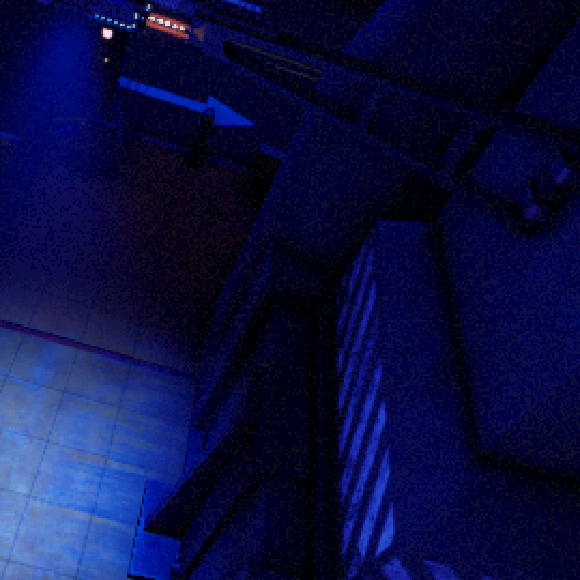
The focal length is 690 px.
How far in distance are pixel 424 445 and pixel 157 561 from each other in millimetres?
3950

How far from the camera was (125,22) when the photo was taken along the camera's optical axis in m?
3.34

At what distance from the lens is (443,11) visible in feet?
18.2

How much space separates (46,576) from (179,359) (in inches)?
129

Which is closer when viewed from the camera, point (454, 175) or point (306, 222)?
point (454, 175)

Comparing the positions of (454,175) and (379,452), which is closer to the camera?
(454,175)

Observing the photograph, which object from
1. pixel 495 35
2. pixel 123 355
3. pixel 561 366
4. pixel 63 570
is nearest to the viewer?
pixel 561 366

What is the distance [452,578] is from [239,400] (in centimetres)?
311

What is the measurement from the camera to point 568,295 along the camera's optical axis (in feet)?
12.5

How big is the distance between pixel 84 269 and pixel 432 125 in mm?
5553

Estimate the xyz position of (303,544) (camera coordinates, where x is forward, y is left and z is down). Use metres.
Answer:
(5.12, -0.07, 1.86)

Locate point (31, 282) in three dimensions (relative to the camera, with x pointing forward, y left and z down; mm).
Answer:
(9006, 3578, -102)

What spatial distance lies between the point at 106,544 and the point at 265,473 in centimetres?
275

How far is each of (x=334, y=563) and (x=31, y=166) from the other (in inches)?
301

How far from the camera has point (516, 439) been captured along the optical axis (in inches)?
159

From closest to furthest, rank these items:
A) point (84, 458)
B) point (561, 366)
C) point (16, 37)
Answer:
point (561, 366)
point (84, 458)
point (16, 37)

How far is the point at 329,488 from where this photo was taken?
5.33 metres

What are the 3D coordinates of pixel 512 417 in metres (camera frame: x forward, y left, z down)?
(3.95, -1.16, 0.69)

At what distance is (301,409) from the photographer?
5.91 meters

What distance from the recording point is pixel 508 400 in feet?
13.2

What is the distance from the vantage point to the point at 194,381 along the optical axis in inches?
354

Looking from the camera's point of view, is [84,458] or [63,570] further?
[84,458]

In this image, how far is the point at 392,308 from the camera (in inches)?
212
